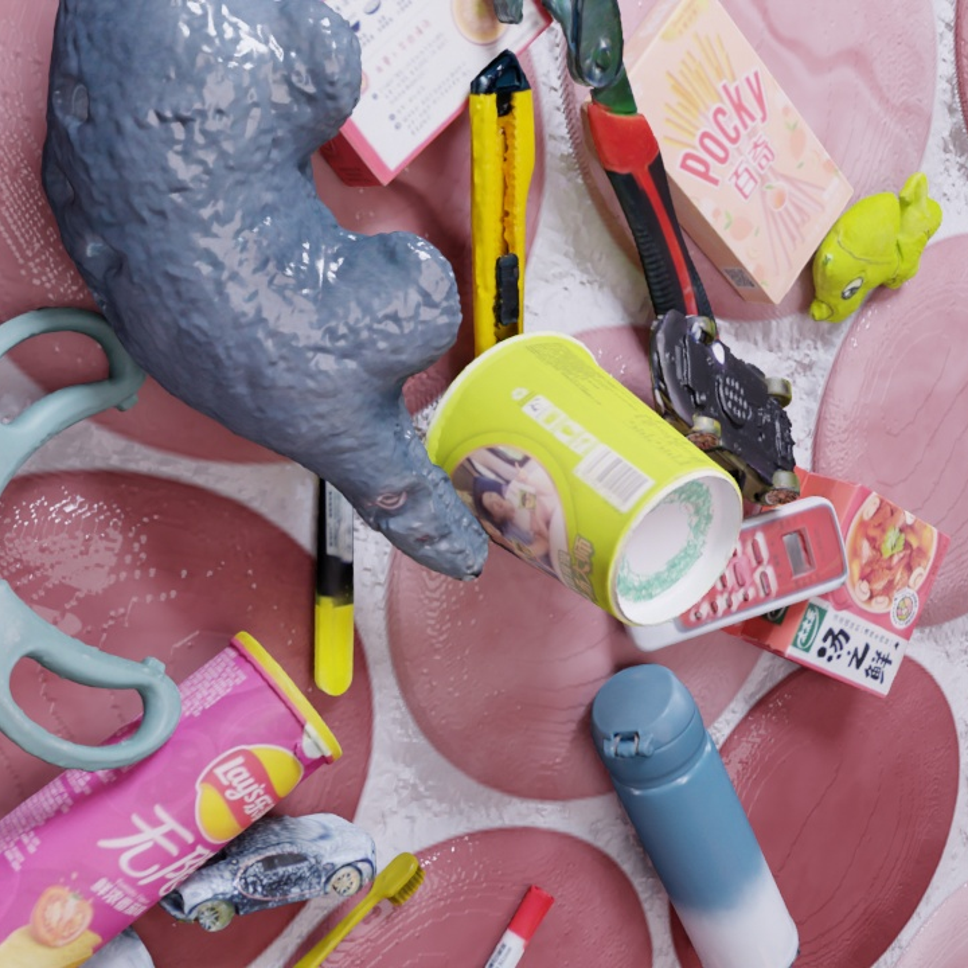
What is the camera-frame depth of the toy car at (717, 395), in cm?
65.3
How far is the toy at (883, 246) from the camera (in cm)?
72.1
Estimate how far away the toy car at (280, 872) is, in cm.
57.3
